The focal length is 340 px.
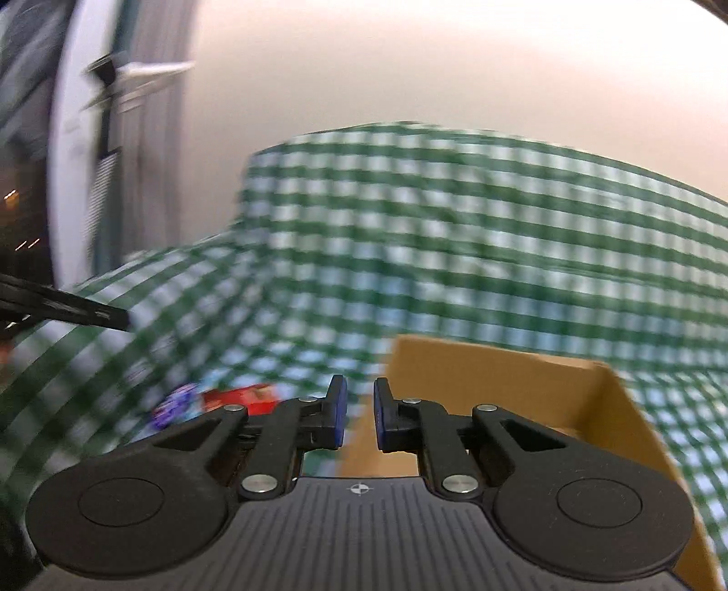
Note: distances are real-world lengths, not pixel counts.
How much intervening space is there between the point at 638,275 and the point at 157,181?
1.245m

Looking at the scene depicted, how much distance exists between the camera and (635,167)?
1.483 ft

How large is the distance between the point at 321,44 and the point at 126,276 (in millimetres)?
691

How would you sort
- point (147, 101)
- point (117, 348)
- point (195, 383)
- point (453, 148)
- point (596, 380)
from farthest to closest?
point (147, 101) → point (453, 148) → point (195, 383) → point (117, 348) → point (596, 380)

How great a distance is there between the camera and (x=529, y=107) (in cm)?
58.2

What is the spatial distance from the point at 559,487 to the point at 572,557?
0.018m

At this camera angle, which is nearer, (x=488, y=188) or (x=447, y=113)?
(x=488, y=188)

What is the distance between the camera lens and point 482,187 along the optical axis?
53.6 cm

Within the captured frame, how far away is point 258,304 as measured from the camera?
2.126ft

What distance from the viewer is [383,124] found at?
0.577 m

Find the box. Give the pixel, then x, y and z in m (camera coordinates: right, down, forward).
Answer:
[501, 378], at (0.155, 0.082, 0.350)

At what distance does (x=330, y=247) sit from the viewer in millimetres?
613

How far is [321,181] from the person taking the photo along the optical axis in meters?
0.611

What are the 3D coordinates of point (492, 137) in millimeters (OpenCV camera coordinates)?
(233, -298, 524)

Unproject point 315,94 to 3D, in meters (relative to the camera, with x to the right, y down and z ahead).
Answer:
(-0.111, -0.508, 0.705)

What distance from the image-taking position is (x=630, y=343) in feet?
1.587

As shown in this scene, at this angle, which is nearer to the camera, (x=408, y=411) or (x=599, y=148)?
(x=408, y=411)

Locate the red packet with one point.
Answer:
[241,398]

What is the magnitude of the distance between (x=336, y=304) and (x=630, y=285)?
21.81 inches
